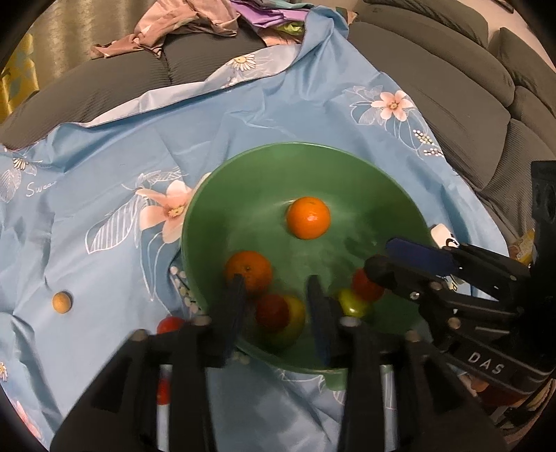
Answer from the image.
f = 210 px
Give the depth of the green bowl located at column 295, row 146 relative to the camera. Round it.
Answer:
Approximately 21 cm.
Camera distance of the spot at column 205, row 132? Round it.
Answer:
Roughly 32 cm.
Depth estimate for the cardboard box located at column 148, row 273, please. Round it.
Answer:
This photo doesn't show any cardboard box.
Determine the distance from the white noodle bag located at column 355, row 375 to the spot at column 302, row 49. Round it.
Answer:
I'd need a view that shows the white noodle bag, and this one doesn't.
